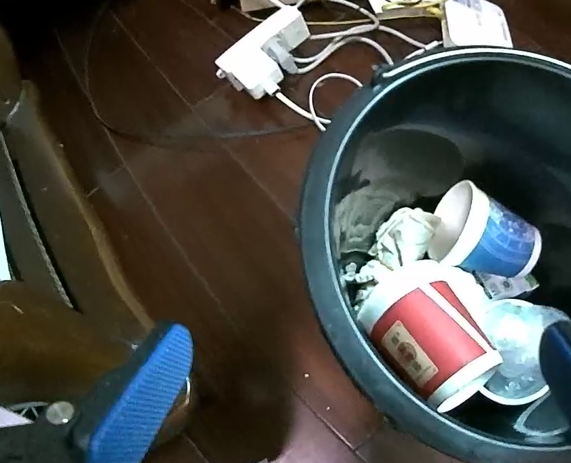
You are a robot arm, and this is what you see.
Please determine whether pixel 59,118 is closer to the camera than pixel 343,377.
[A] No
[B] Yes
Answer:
A
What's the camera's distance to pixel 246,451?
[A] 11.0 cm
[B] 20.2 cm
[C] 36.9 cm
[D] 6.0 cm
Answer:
C
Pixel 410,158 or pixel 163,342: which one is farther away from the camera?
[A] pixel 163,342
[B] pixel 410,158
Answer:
B
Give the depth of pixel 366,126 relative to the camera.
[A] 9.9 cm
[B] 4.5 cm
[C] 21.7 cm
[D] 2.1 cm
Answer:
C
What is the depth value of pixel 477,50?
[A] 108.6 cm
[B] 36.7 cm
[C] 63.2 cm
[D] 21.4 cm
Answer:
D
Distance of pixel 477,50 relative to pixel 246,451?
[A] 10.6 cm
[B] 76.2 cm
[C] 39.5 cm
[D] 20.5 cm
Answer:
C
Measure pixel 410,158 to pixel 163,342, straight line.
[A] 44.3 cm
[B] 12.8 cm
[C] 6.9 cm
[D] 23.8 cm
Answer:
D
